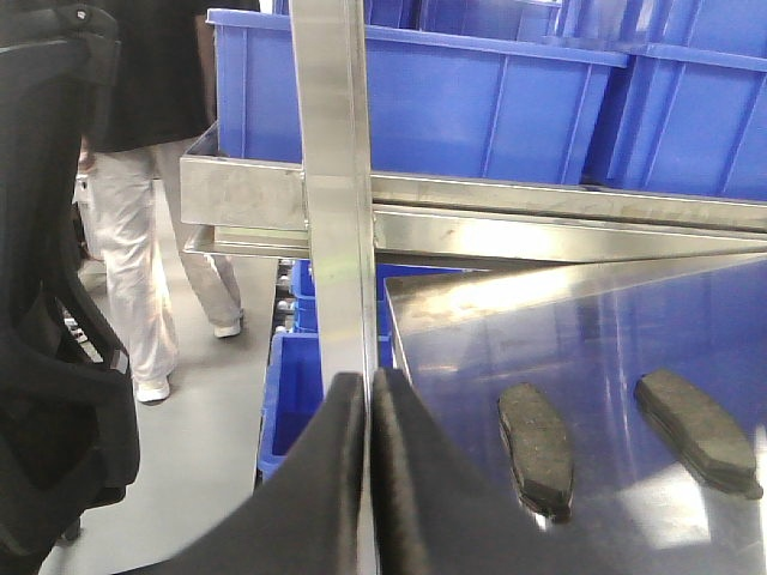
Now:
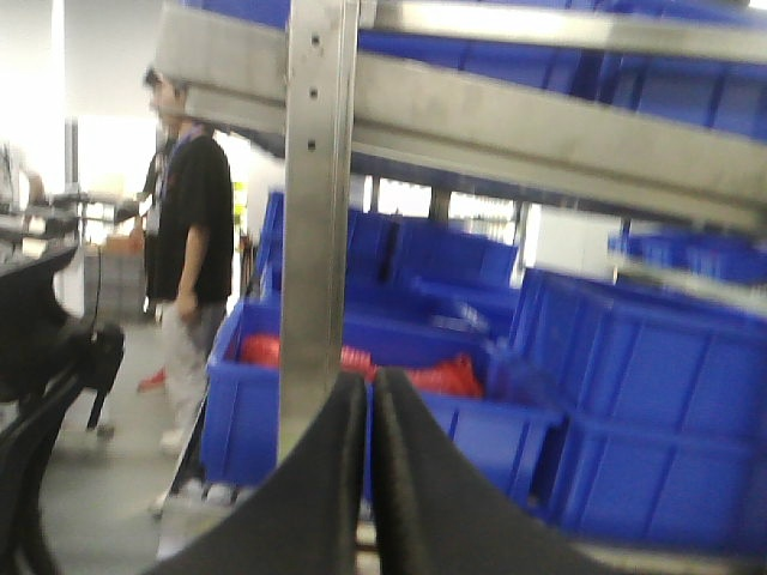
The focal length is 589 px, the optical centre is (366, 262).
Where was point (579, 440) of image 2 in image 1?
[647, 77]
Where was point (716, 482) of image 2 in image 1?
out of view
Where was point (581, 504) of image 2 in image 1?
[647, 158]
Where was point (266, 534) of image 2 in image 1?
on the gripper
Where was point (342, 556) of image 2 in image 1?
on the gripper
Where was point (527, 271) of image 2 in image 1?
out of view
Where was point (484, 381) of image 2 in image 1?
hidden
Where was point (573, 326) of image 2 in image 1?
out of view
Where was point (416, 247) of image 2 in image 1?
out of view
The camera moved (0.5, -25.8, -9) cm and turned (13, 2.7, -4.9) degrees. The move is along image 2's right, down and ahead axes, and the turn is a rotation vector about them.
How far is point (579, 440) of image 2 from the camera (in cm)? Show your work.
Same point in image 1: (647, 77)
Lens distortion: small
Corrected for the turn = (647, 77) rotated by (-13, -2.7, 4.9) degrees = (612, 240)
Shift in y = 240 − 440 = -200 px
Pixels from centre = 240 − 262 = -22 px
Depth = (focal length × move down − pixels from centre × move ahead) ÷ shift = (589 × (-25.8) − (-22) × (-9)) ÷ (-200) = (-15196.2 − 198) ÷ (-200) = -15394.2 ÷ (-200) = 77.0 cm
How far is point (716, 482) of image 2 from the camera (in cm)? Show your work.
Same point in image 1: out of view, so can't triangulate
Depth by eye ≈ 80.5 cm
